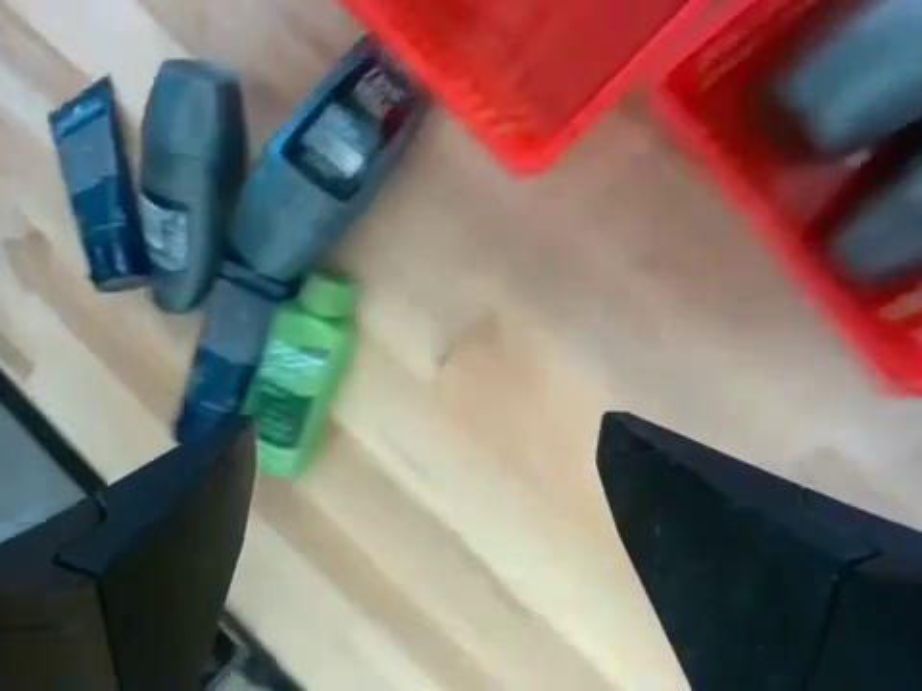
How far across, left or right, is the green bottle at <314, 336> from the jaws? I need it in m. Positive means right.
-0.040
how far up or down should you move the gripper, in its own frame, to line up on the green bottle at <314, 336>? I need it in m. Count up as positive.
-0.036
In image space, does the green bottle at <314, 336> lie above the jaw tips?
yes
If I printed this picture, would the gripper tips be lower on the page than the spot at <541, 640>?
no
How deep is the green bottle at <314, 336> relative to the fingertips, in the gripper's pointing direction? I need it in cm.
15.9
